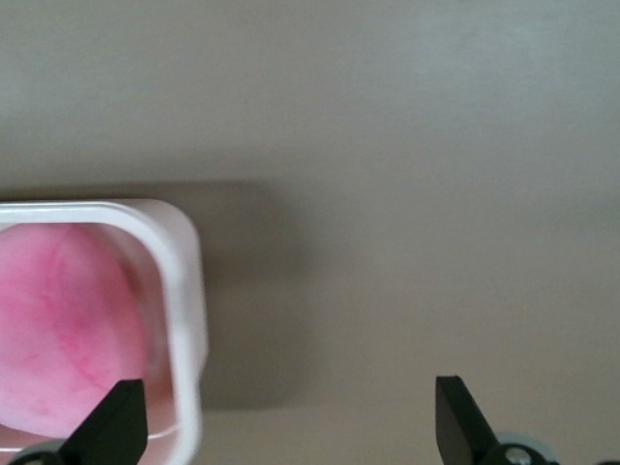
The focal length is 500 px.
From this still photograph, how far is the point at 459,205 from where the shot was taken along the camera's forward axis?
1.549 ft

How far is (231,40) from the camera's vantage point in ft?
1.446

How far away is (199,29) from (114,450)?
39.3cm

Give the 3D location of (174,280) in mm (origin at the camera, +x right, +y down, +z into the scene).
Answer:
(-95, 34, 352)

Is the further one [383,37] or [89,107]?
[89,107]

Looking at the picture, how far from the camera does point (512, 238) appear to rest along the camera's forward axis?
0.478 m

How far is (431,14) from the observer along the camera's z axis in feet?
1.401

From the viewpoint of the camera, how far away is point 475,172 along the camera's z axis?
1.518 ft

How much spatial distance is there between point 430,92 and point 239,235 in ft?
0.746

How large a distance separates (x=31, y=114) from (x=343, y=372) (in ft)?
1.313

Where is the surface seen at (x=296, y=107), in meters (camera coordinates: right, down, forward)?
(-0.012, -0.116, 0.454)

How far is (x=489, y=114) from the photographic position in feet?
1.468

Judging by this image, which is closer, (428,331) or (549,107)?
(549,107)

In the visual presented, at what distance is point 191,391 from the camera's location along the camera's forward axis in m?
0.380

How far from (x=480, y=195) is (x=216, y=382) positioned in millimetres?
334

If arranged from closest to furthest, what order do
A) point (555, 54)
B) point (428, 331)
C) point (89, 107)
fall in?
1. point (555, 54)
2. point (89, 107)
3. point (428, 331)

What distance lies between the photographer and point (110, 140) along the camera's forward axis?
18.50 inches

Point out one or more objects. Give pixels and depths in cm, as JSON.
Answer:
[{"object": "toy", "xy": [47, 320], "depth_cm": 37.4}]
